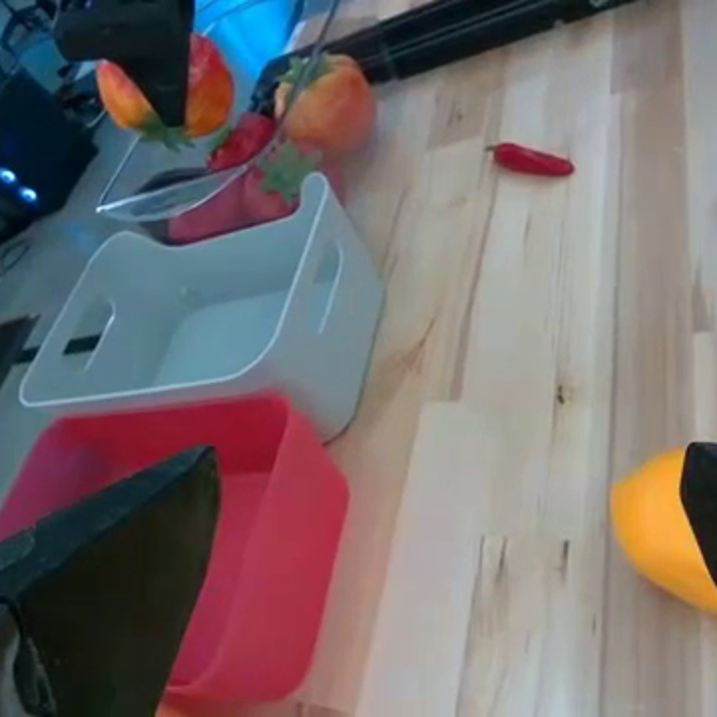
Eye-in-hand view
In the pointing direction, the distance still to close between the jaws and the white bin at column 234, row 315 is 13.5 in.
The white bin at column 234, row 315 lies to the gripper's left.
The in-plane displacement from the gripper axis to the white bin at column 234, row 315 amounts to 4.9 in left and 2.6 in down.
